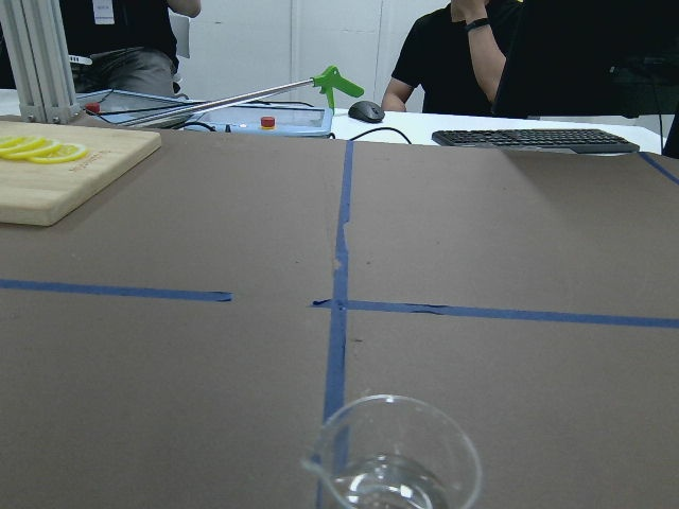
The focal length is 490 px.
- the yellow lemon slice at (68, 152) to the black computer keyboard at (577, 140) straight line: 40 inches
